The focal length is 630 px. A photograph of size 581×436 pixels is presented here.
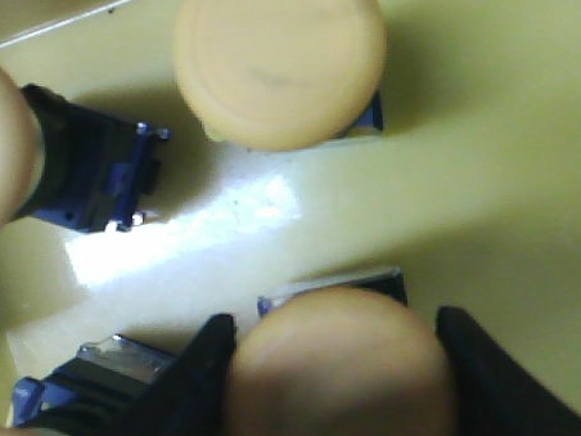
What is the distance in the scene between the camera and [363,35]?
11.0cm

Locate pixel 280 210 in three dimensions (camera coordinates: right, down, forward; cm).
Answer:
(-0.3, -0.2, 18.6)

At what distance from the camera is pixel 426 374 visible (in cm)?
9.6

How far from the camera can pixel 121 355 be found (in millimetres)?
185

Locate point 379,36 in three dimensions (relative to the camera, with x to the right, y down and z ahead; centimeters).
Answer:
(1.6, -3.3, 11.3)

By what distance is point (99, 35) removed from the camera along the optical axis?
192mm

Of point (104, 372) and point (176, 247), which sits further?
point (176, 247)

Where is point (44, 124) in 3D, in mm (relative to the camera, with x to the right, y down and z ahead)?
(-50, -19, 132)

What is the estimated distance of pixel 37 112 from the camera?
0.433 ft

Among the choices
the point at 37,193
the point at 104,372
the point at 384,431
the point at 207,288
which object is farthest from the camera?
the point at 207,288

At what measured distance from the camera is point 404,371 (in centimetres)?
9.7

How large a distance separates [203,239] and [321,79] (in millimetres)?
90

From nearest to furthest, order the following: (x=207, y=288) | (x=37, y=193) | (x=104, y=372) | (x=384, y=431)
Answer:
(x=384, y=431)
(x=37, y=193)
(x=104, y=372)
(x=207, y=288)

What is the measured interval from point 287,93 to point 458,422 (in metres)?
0.061

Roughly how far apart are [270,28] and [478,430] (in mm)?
73

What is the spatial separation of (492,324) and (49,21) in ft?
0.515

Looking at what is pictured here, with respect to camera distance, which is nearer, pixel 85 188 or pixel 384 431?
pixel 384 431

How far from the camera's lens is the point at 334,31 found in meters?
0.110

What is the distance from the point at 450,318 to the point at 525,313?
0.081 m

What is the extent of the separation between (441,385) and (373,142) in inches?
3.87

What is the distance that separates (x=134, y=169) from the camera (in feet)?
0.544

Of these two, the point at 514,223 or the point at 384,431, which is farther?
the point at 514,223

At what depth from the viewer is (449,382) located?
9.7cm
